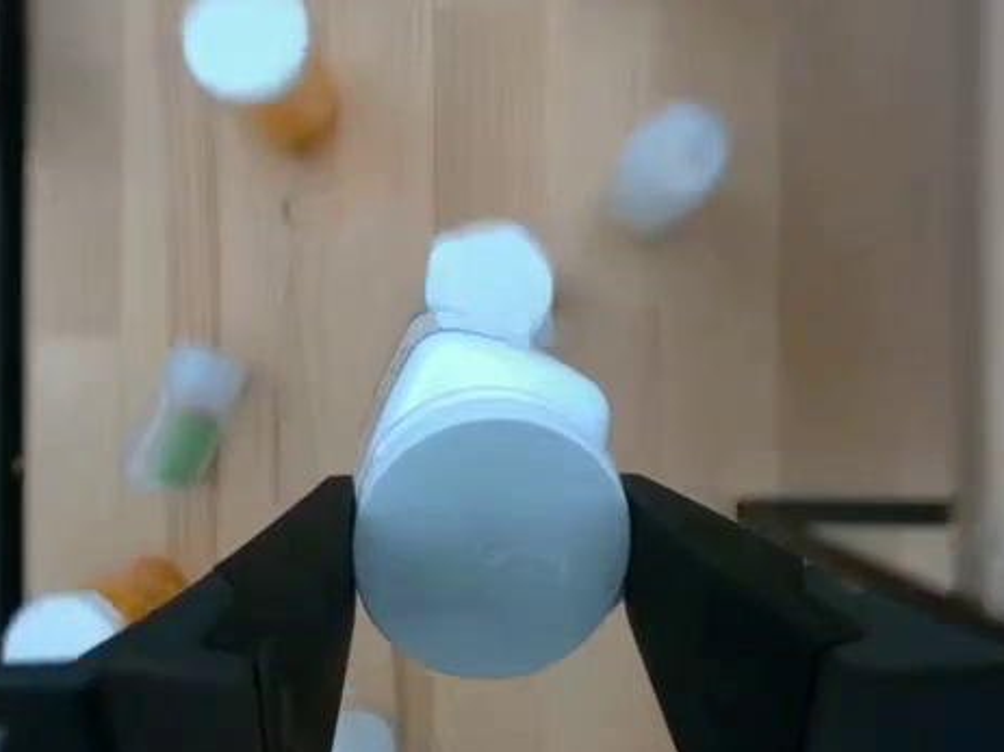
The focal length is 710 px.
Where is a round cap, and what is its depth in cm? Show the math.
Location: (243, 33)
Edge pixels: (185, 52), (309, 52)
Size in the image = 309 − 185 = 124 px
True size ≈ 4.4 cm
Distance from the camera = focal length × true size ÷ size in the image = 710 × 4.4 ÷ 124 = 25.2 cm
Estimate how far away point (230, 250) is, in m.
0.311
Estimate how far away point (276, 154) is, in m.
0.308
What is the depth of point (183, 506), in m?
0.313
